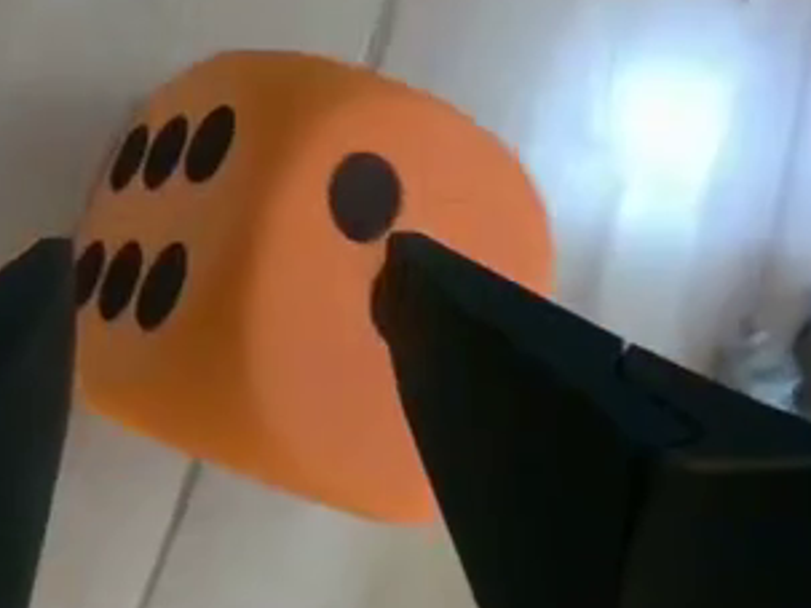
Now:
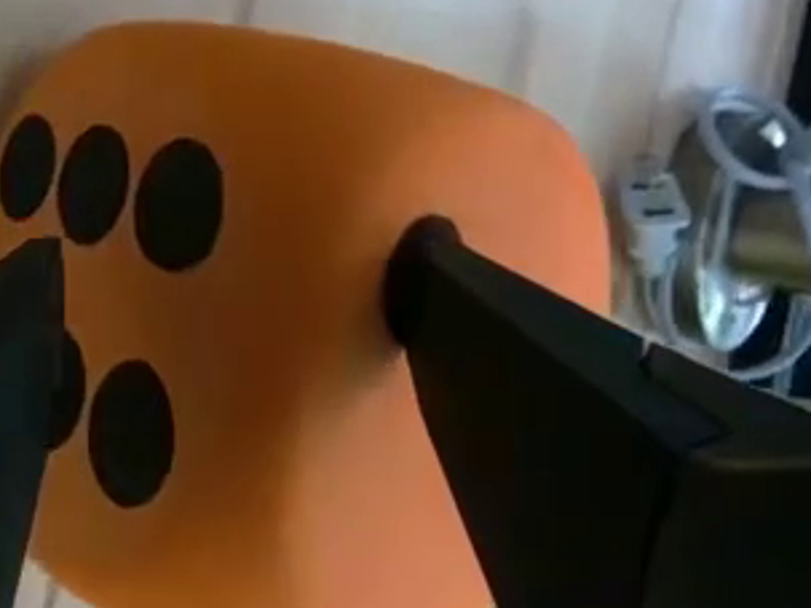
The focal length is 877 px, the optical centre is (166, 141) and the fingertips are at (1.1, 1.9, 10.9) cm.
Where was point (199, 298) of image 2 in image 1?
[212, 198]
